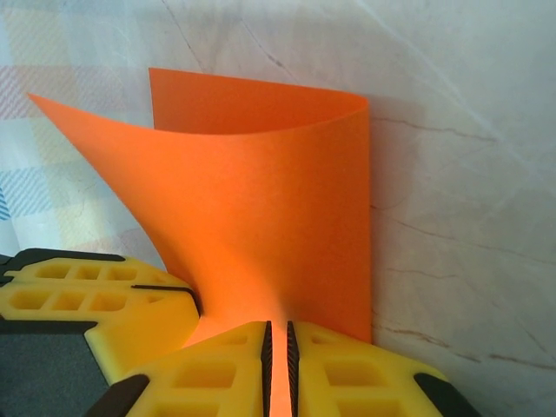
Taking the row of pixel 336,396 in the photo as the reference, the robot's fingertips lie above it.
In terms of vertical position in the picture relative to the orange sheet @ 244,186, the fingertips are further down.
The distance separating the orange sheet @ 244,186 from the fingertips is 44 mm.
